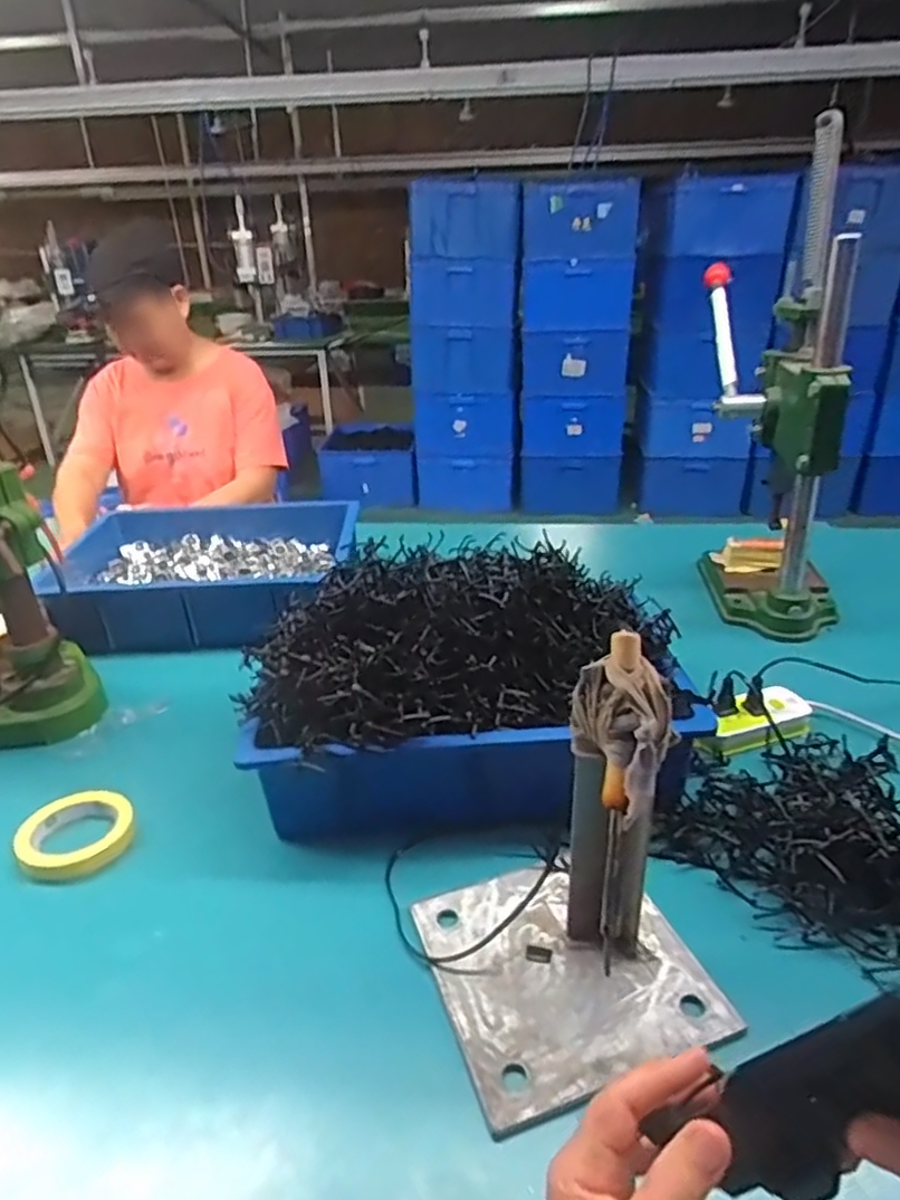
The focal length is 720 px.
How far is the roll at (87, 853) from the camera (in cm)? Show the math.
Endpoints: (14, 857), (135, 816)
Actual size ≈ 12.8 cm
Size in the image = √((135 - 14)² + (857 - 816)²) = 128 px
Depth = focal length · actual size / size in the image = 720 · 12.8 / 128 = 72.0 cm
